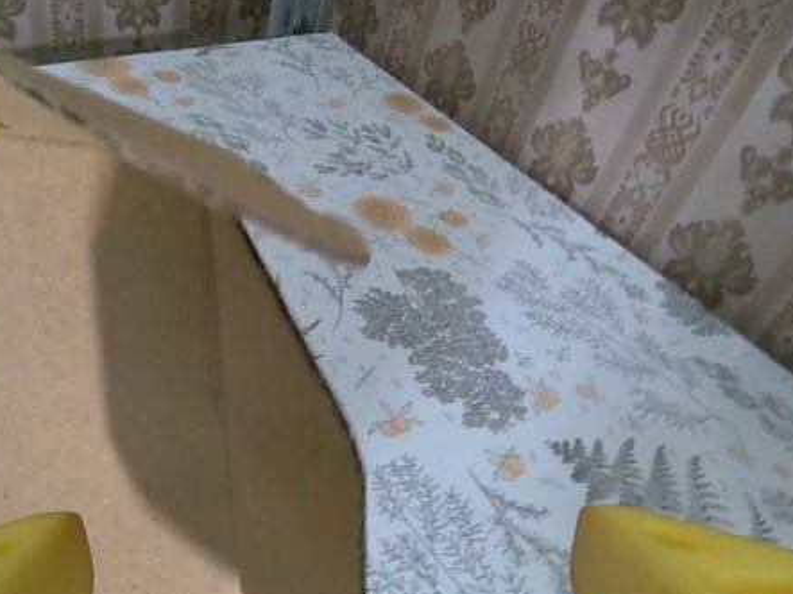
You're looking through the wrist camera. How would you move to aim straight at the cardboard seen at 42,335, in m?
left: 0.055 metres / up: 0.005 metres
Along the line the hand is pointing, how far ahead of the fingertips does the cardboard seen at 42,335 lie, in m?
0.048 metres
